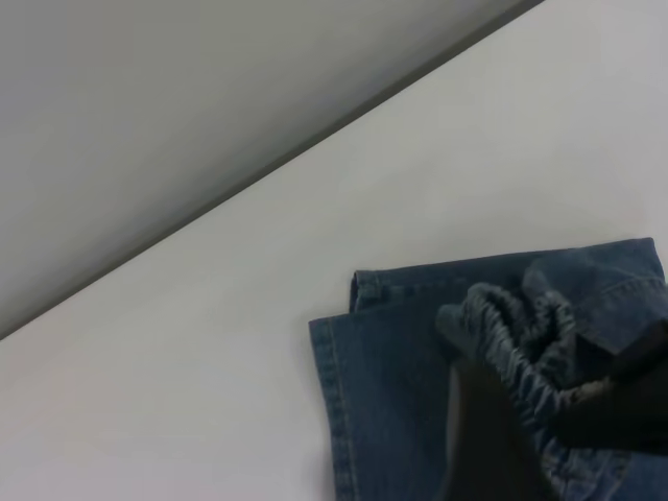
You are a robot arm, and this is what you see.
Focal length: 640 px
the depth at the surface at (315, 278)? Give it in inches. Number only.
20.4

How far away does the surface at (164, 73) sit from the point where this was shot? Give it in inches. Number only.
17.9

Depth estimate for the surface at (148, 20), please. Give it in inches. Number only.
16.2

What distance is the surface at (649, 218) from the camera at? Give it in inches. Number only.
18.9

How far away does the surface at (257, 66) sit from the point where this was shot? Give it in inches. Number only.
19.9

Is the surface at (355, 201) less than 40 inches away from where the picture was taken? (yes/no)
Yes

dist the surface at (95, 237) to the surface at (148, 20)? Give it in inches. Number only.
8.7

